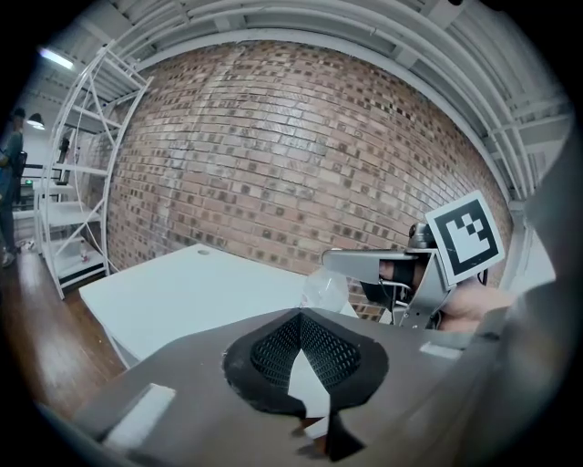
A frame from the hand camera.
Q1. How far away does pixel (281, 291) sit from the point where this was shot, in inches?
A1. approx. 20 inches

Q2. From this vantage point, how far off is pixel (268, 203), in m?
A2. approx. 0.67 metres

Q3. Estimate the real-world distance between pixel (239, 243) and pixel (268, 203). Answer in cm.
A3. approx. 26 centimetres

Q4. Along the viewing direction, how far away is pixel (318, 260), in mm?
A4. approx. 717 millimetres

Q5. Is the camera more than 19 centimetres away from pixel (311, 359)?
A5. no

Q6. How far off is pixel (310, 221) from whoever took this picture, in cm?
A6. approx. 69 centimetres

